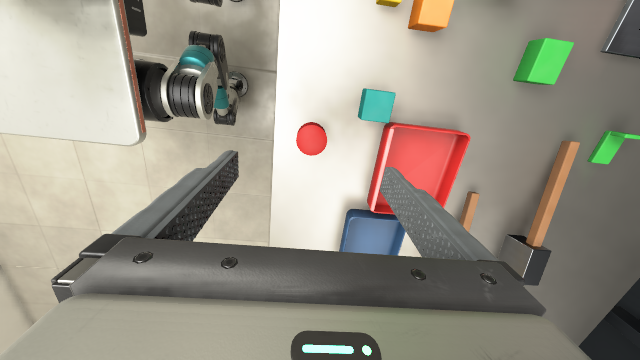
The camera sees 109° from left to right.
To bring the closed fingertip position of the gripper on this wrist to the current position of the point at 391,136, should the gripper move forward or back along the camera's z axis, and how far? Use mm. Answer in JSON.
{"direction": "forward", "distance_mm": 109}

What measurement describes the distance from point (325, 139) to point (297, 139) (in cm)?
3.9

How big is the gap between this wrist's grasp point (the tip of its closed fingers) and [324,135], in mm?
128

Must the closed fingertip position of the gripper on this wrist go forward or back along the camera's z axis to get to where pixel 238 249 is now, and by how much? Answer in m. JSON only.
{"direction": "back", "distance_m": 0.134}

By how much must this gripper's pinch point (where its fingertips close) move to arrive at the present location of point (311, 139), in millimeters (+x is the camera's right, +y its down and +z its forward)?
(-5, -48, 112)

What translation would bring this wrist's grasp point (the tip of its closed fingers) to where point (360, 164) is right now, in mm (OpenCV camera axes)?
(71, -17, 163)

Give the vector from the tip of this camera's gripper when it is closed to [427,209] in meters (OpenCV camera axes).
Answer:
(0.072, 0.025, -0.067)

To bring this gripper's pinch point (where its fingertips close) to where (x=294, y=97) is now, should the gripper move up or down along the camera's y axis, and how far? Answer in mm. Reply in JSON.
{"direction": "up", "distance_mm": 108}

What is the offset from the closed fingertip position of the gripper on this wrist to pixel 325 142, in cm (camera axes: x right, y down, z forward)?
(1.5, -4.5, 11.9)

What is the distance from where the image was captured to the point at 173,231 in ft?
0.34

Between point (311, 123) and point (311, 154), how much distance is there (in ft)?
0.14

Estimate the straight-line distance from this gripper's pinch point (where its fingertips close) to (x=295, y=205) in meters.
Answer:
0.20

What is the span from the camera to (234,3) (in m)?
0.89

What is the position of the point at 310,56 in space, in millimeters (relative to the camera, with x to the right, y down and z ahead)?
(-13, -163, 306)

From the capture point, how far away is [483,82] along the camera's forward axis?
0.33 metres

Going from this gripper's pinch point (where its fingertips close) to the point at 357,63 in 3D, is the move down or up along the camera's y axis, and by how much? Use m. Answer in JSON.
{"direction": "up", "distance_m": 0.149}

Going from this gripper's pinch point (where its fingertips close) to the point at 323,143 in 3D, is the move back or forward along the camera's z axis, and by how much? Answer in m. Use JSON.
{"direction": "forward", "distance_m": 0.118}

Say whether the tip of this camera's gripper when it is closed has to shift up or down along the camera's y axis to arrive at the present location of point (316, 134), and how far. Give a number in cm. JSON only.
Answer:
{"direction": "up", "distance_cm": 5.5}

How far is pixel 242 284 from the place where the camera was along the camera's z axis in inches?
2.45

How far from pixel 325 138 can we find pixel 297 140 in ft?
0.13
